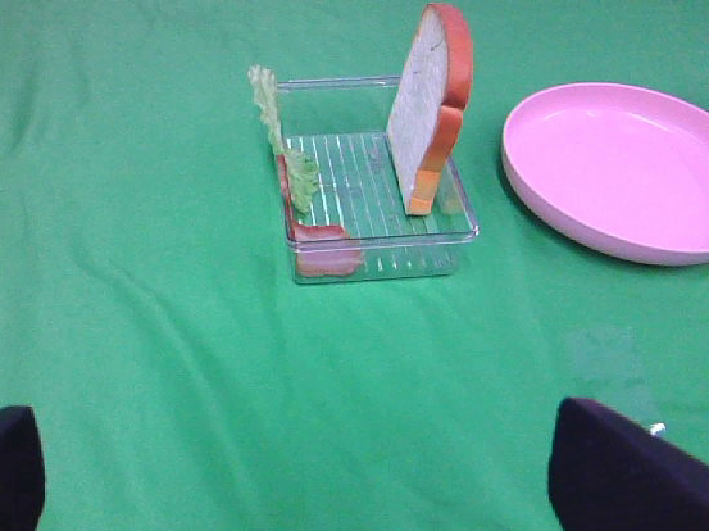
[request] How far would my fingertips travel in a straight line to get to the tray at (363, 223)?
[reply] The fingertips are 15.4 in from the tray at (363, 223).
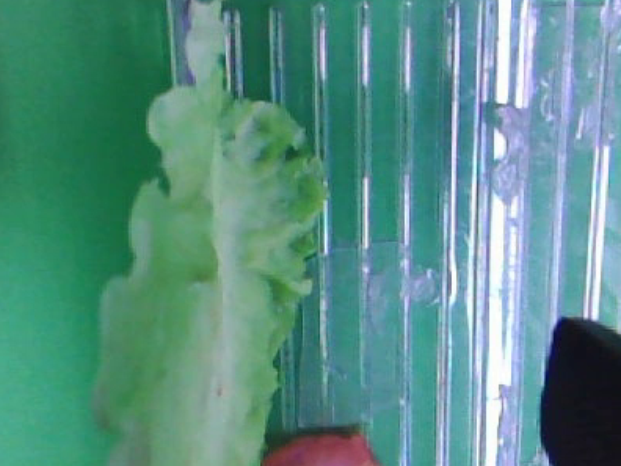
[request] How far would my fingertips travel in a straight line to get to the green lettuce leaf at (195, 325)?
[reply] The fingertips are 0.4 in from the green lettuce leaf at (195, 325).
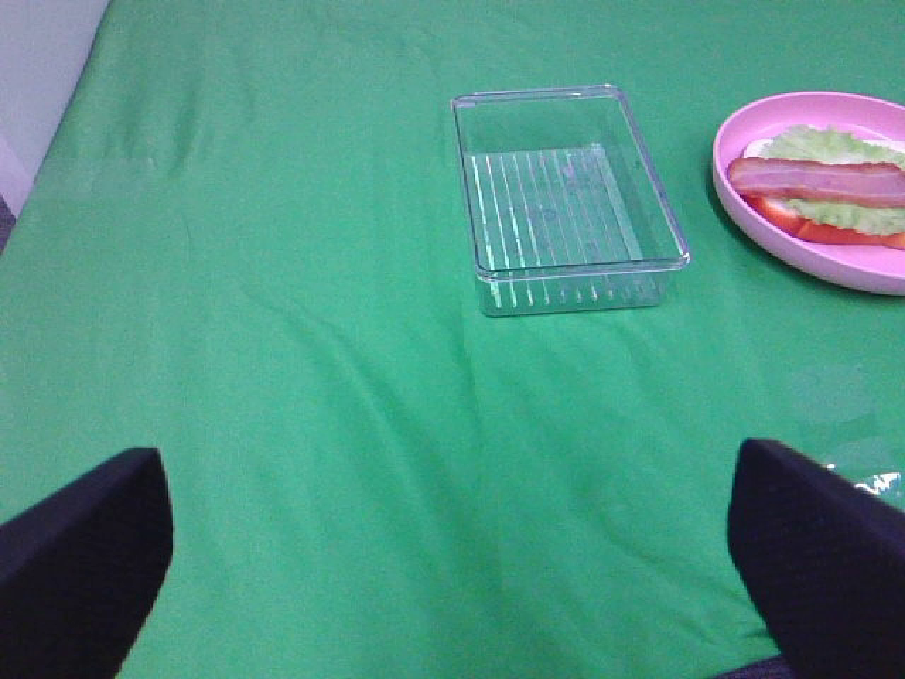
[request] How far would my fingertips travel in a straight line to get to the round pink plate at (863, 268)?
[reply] The fingertips are 16.7 in from the round pink plate at (863, 268).
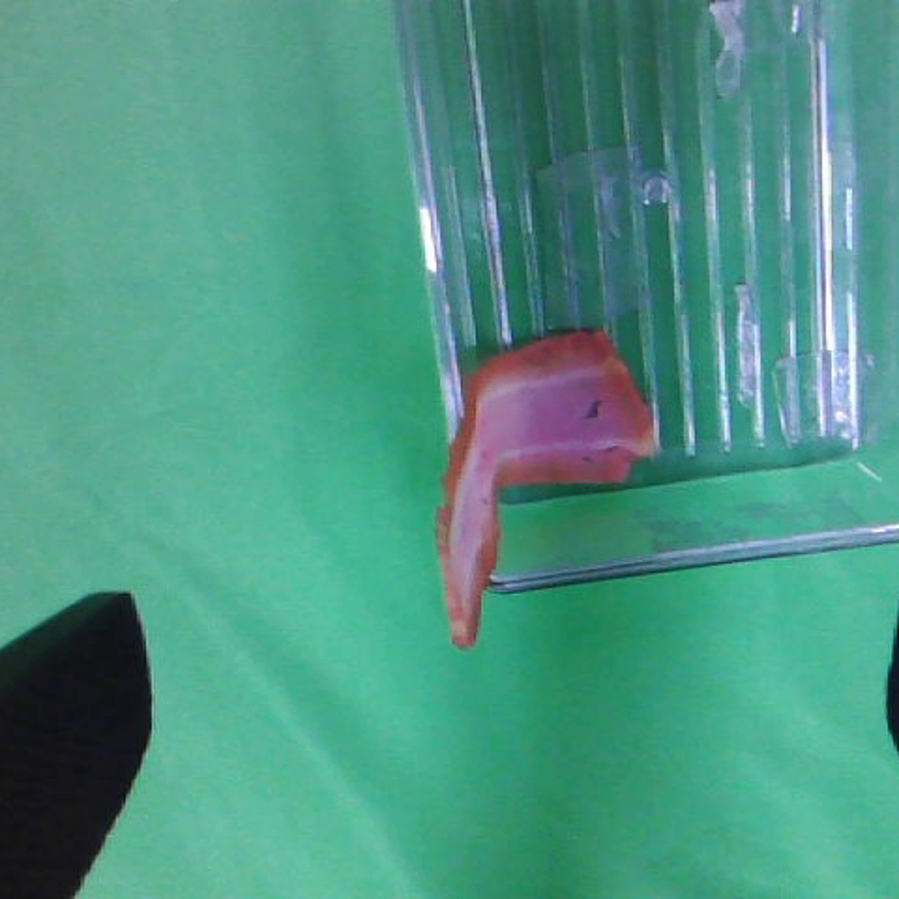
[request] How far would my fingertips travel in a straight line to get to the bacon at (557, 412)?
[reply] The fingertips are 6.6 in from the bacon at (557, 412).
